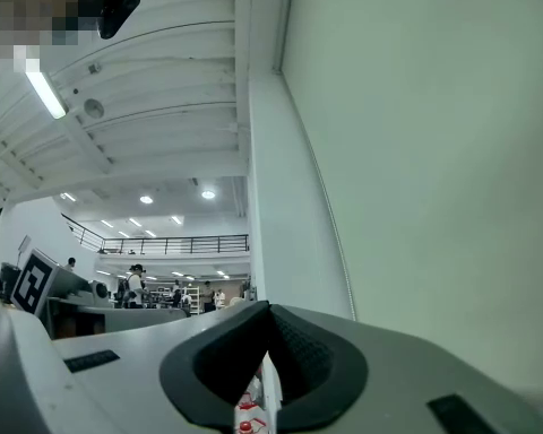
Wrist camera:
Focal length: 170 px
The estimated depth of the spot at <220, 142> from the camera is 1734 mm.
From the viewpoint of this photo, the spot at <337, 263> is 424 mm away.
The nearer to the camera, of the spot at <223, 168> and the spot at <259, 154>, is the spot at <259, 154>.
From the viewpoint of this photo, the spot at <167, 167> is 1708 mm away.
Between the spot at <204, 331> and the spot at <344, 200>, the object deeper in the scene is the spot at <344, 200>.
